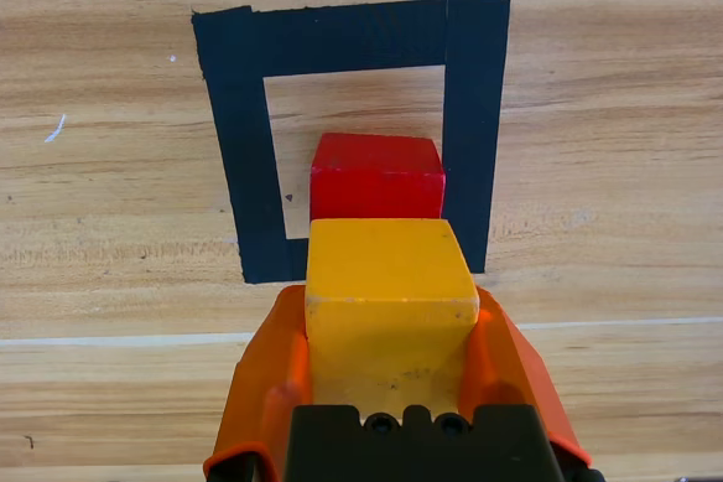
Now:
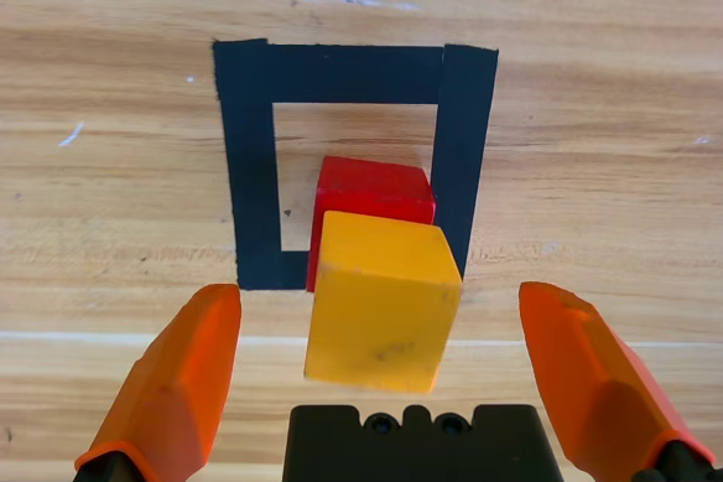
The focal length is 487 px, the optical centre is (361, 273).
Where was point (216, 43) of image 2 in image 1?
[195, 17]
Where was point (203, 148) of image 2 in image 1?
[194, 133]
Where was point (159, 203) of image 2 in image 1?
[153, 197]
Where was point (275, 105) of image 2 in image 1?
[266, 81]
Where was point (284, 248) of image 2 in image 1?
[288, 236]
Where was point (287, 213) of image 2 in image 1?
[289, 198]
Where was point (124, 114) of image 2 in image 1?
[107, 103]
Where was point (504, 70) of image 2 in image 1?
[518, 19]
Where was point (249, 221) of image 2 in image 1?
[249, 209]
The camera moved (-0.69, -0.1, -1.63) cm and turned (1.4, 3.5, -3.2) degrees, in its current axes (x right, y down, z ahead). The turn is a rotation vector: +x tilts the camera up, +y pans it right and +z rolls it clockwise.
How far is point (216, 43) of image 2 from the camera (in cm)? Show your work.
Match in image 1: (195, 17)
Lens distortion: small
Without the rotation = (195, 17) rotated by (-1.4, -3.5, 3.2) degrees = (178, 17)
Parallax in x = 178 - 216 = -38 px
Pixels from centre = 178 - 361 = -183 px
Depth = (focal length · move right - pixels from centre · move ahead) / parallax = (487 · (-0.69) - (-183) · (-1.63)) / (-38) = (-336.03 - 298.29) / (-38) = -634.32 / (-38) = 16.7 cm
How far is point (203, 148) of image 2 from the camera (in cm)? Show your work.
Match in image 1: (194, 133)
Lens distortion: small
Without the rotation = (194, 133) rotated by (-1.4, -3.5, 3.2) degrees = (169, 133)
Parallax in x = 169 - 203 = -34 px
Pixels from centre = 169 - 361 = -192 px
Depth = (focal length · move right - pixels from centre · move ahead) / parallax = (487 · (-0.69) - (-192) · (-1.63)) / (-34) = (-336.03 - 312.96) / (-34) = -648.99 / (-34) = 19.1 cm
